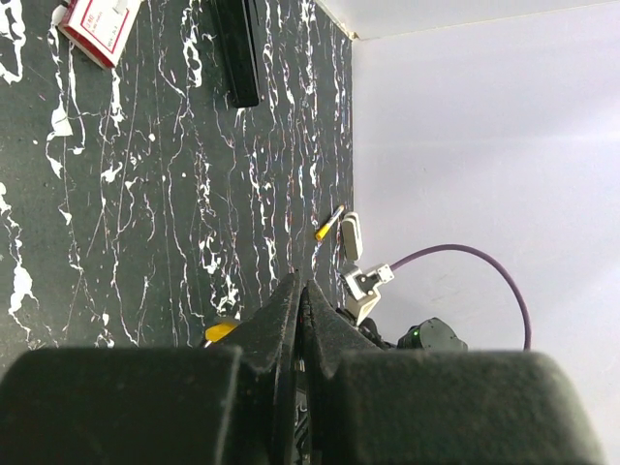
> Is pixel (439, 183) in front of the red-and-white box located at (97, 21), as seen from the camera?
no
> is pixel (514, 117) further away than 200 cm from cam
no
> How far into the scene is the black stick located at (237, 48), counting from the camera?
40.4 cm
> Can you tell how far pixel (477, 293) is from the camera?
83.2 cm
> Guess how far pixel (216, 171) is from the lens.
40.8 cm
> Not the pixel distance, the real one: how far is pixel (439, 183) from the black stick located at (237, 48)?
57.7 cm
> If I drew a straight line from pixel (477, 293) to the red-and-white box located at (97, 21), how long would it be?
82.5 cm
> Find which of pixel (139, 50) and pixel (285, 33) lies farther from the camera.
pixel (285, 33)
